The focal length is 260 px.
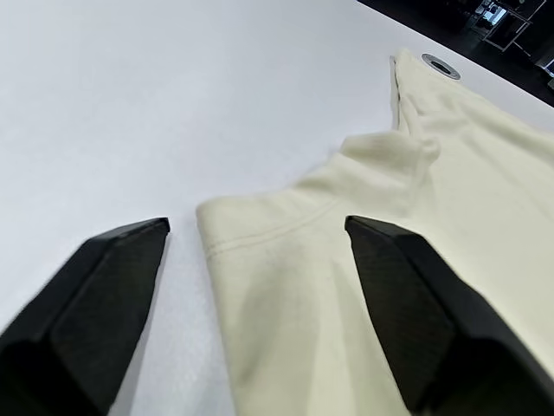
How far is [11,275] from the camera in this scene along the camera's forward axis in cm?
8.4

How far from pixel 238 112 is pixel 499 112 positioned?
13.61 inches

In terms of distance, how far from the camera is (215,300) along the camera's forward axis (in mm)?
97

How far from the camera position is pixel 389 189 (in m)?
0.164

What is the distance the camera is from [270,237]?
0.115 m

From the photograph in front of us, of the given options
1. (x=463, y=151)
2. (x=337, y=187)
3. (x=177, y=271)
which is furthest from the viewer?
(x=463, y=151)

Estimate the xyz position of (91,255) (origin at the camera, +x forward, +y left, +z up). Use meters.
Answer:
(0.064, 0.045, -0.009)

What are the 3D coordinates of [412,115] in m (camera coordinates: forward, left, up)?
(0.247, -0.129, 0.097)

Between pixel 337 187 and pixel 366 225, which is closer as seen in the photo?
pixel 366 225

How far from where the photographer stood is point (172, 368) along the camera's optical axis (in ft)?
0.273

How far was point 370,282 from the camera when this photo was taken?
0.083 meters

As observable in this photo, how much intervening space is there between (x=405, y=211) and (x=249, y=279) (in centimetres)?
10.8

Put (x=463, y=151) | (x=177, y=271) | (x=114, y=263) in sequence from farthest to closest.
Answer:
1. (x=463, y=151)
2. (x=177, y=271)
3. (x=114, y=263)

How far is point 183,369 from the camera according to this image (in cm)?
8.4

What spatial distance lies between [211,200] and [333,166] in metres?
0.080

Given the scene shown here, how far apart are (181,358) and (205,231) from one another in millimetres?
46

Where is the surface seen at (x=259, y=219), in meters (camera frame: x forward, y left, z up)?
(0.119, 0.008, 0.000)

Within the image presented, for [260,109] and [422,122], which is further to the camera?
[422,122]

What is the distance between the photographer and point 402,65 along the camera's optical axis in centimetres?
32.0

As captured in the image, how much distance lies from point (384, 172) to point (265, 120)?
3.39 inches

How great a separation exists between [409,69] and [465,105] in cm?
7.8

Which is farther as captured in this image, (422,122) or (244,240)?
(422,122)

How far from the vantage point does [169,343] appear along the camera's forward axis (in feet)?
0.284
